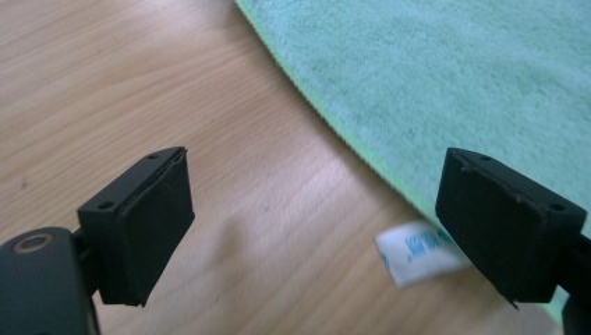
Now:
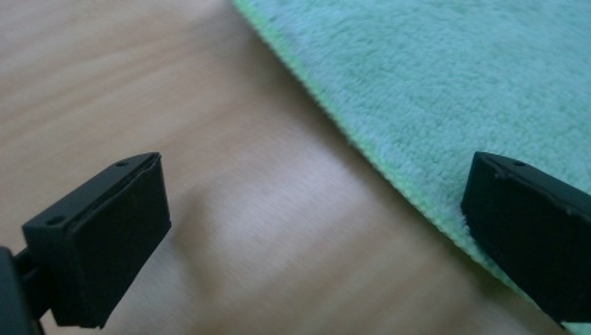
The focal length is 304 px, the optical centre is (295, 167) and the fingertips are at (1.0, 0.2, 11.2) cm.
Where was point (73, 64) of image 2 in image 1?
[103, 87]
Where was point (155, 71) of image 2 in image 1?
[172, 89]
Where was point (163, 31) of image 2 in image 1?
[175, 57]
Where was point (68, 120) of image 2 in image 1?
[106, 131]
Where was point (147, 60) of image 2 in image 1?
[164, 81]
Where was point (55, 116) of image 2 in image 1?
[94, 129]
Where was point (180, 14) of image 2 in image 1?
[189, 43]
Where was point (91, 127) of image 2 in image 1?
[125, 136]
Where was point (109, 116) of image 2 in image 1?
[139, 125]
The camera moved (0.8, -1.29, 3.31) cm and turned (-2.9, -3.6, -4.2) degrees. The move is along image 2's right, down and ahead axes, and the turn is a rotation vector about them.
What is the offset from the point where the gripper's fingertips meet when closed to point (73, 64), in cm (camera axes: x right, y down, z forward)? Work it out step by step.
Match in image 1: (103, 87)
Lens distortion: small
Without the rotation = (103, 87) rotated by (2.9, 3.6, 4.2) degrees = (133, 61)
Shift in x = 133 - 73 = 60 px
Pixels from centre = 133 - 295 = -162 px
Depth = (focal length × move right - pixels from centre × move ahead) / shift = (304 × 0.8 - (-162) × 3.31) / 60 = (243.2 - (-536.22)) / 60 = 779.42 / 60 = 13.0 cm
Right of the camera = (x - centre x) × depth / focal length = (73 - 295) × 13.0 / 304 = -9.5 cm
Down from the camera = (y - centre y) × depth / focal length = (64 - 167) × 13.0 / 304 = -4.4 cm
From the fingertips = (right, down, depth) - fingertips = (-9.5, -4.4, 13.0) - (1.0, 0.2, 11.2) = (-10.5, -4.6, 1.8) cm
Would closing now pinch that exact spot? no
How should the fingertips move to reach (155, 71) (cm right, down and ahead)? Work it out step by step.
Match in image 1: (172, 89)
Lens distortion: small
Without the rotation = (172, 89) rotated by (2.9, 3.6, 4.2) degrees = (199, 66)
Shift in x = 199 - 155 = 44 px
Pixels from centre = 199 - 295 = -96 px
Depth = (focal length × move right - pixels from centre × move ahead) / shift = (304 × 0.8 - (-96) × 3.31) / 44 = (243.2 - (-317.76)) / 44 = 560.96 / 44 = 12.7 cm
Right of the camera = (x - centre x) × depth / focal length = (155 - 295) × 12.7 / 304 = -5.8 cm
Down from the camera = (y - centre y) × depth / focal length = (71 - 167) × 12.7 / 304 = -4.0 cm
From the fingertips = (right, down, depth) - fingertips = (-5.8, -4.0, 12.7) - (1.0, 0.2, 11.2) = (-6.8, -4.2, 1.5) cm
Would closing now pinch that exact spot? no
